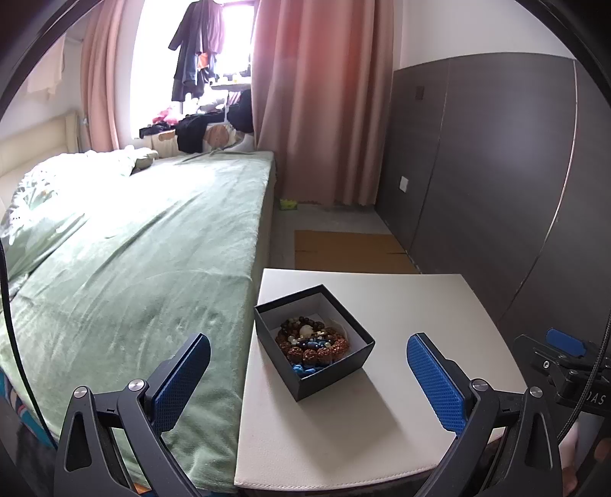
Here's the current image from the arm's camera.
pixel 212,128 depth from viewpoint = 141 cm
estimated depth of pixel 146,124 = 139 cm
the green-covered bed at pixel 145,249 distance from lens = 46 cm
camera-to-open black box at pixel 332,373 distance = 24 cm
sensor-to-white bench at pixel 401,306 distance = 38 cm
